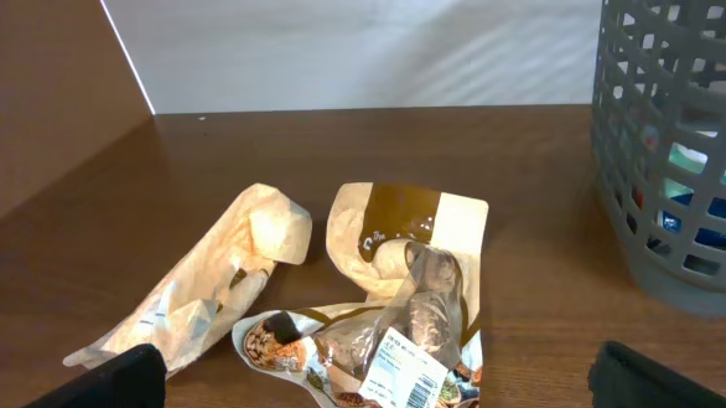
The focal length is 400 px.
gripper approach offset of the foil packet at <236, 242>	22.1 centimetres.
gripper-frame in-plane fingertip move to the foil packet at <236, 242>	13.0 centimetres left and 8.8 centimetres down.
